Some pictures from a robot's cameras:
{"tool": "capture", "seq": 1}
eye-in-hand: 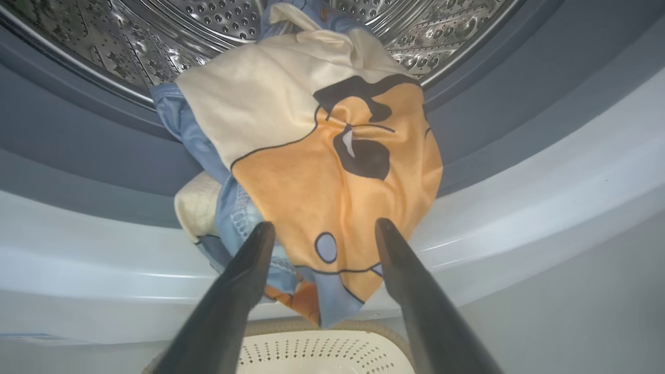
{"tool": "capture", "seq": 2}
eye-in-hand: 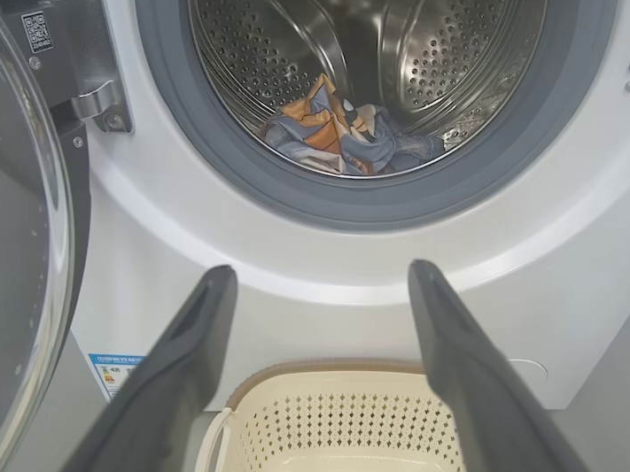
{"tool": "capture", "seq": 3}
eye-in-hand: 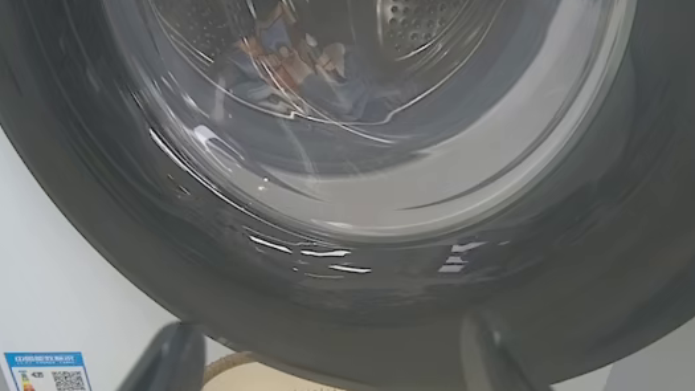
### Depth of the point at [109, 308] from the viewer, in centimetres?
approx. 53.1 centimeters

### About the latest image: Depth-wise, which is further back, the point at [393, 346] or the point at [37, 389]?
the point at [37, 389]

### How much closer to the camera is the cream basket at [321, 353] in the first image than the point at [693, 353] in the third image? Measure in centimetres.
45.9 centimeters

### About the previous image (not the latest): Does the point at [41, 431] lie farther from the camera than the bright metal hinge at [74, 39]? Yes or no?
yes

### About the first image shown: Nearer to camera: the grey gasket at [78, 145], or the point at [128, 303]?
the grey gasket at [78, 145]

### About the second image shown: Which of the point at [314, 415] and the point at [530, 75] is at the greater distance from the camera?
the point at [314, 415]

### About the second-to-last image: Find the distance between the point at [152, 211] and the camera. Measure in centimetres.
approx. 36.8 centimeters

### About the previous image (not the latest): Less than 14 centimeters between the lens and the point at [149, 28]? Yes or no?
no

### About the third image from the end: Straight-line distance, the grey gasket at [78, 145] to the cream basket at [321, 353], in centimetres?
approx. 32.5 centimeters

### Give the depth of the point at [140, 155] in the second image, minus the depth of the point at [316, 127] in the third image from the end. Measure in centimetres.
22.0 centimeters

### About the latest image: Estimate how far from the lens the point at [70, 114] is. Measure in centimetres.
approx. 41.7 centimeters

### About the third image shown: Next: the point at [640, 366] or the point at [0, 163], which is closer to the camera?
the point at [0, 163]

